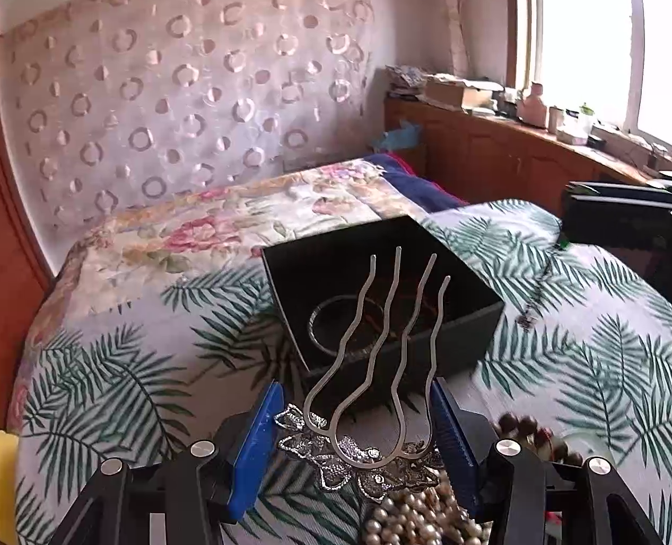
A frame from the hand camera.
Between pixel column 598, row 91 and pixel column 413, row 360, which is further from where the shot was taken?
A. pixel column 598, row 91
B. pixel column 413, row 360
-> A
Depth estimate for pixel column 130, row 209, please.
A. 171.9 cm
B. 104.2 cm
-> A
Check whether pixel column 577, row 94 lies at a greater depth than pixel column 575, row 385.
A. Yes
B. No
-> A
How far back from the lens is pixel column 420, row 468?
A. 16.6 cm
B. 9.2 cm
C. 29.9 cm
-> B
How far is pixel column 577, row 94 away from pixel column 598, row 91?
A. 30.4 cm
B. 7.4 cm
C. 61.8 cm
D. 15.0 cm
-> D
